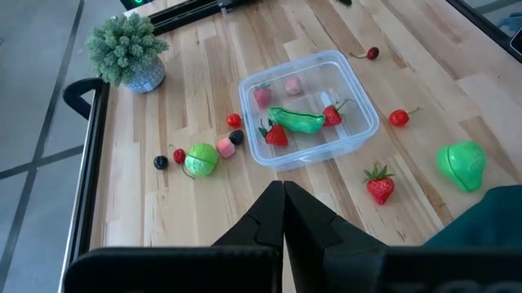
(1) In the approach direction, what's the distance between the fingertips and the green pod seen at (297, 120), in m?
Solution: 0.304m
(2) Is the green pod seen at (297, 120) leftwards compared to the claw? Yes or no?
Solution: No
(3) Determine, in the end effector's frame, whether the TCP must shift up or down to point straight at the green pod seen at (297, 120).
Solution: Down
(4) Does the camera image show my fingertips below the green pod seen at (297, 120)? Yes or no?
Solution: Yes
